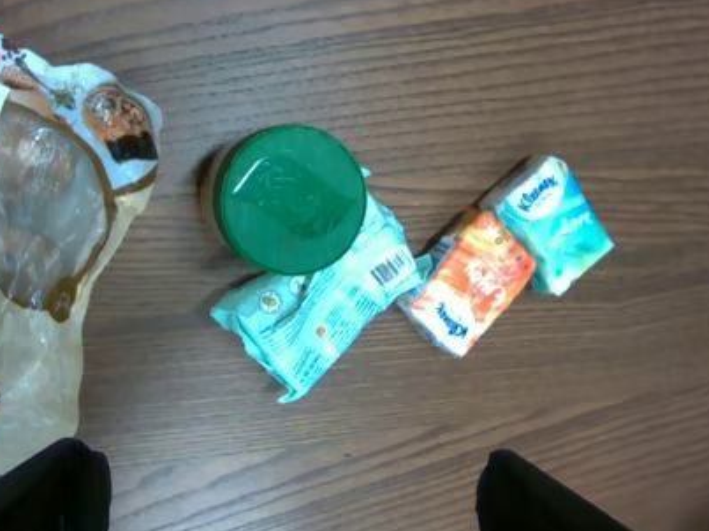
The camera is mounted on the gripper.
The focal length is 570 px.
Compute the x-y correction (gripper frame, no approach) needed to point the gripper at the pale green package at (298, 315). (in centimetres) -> Right: 0.6 centimetres and down: 8.2 centimetres
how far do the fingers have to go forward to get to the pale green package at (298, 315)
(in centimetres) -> About 19.0 centimetres
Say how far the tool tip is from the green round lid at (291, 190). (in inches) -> About 6.5 inches
